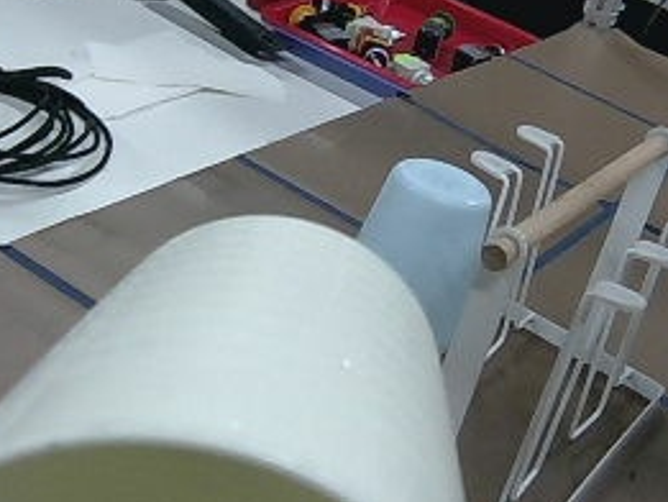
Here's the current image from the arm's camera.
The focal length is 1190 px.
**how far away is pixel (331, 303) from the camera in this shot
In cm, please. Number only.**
16.9

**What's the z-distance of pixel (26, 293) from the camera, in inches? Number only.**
28.9

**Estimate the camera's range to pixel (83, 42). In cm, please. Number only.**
124.4

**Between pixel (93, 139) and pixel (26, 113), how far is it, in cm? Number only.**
6.7

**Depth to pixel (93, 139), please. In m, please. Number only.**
1.071

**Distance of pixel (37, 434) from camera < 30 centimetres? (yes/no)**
yes

